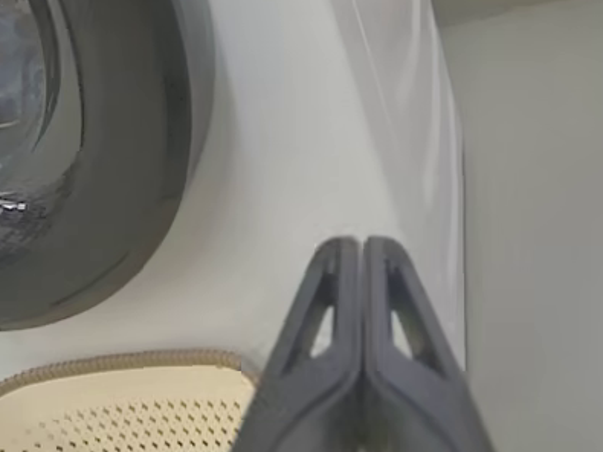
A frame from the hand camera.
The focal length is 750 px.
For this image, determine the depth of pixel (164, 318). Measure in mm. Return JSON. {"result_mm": 564}
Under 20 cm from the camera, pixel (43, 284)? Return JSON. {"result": false}
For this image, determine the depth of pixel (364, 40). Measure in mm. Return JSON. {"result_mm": 437}
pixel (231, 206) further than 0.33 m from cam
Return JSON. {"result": true}
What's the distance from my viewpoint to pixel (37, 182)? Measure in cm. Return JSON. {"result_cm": 46.7}
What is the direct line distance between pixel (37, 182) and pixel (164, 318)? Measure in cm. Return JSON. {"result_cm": 15.0}
